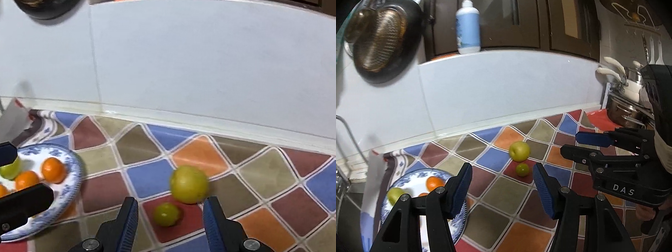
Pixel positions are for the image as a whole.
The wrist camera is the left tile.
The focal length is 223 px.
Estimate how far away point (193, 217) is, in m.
0.264
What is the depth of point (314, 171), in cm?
28.6
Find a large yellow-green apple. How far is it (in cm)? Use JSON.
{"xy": [189, 184], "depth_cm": 26.1}
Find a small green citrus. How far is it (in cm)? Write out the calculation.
Position in the image: (166, 214)
Edge pixels: (152, 214), (182, 214)
Size in the image = 182 - 152 = 30 px
Actual size: about 3.4 cm
Depth = focal length * actual size / size in the image = 223 * 3.4 / 30 = 25.3 cm
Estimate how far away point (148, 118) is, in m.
0.379
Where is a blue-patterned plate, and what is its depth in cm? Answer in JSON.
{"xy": [75, 172], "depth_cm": 31.7}
